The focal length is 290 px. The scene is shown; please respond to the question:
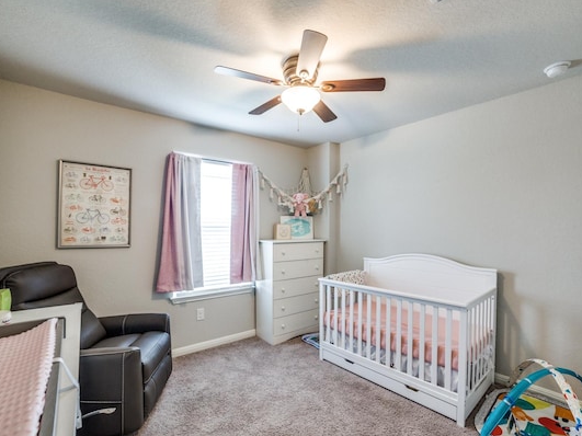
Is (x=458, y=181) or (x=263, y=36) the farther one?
(x=458, y=181)

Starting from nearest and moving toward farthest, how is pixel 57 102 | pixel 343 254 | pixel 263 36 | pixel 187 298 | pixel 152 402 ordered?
pixel 263 36
pixel 152 402
pixel 57 102
pixel 187 298
pixel 343 254

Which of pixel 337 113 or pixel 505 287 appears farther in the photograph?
pixel 337 113

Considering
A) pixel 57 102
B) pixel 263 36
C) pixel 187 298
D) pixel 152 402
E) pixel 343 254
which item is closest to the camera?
pixel 263 36

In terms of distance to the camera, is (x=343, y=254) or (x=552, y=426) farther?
(x=343, y=254)

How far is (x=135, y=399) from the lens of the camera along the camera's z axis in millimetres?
1808

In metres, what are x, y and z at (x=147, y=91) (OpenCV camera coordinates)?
(-1.13, -1.00, 2.42)

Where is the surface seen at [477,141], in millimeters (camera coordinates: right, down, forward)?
(1645, -669, 2508)

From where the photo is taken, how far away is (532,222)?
2.19 metres

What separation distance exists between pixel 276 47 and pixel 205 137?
167 centimetres

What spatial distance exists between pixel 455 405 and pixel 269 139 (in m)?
3.15

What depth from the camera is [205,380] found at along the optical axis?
248 cm

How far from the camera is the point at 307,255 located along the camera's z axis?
11.6 ft

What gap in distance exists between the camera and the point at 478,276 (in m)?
2.43

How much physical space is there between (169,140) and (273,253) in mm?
1559

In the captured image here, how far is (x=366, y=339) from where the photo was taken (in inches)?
94.9

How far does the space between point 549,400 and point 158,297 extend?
3360mm

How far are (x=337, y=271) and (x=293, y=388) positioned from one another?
67.9 inches

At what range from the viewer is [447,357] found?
6.20 feet

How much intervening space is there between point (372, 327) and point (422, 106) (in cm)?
198

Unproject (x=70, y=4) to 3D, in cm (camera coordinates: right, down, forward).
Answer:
(-107, -104, 153)

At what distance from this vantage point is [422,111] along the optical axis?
268 cm

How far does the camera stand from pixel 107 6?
153 centimetres
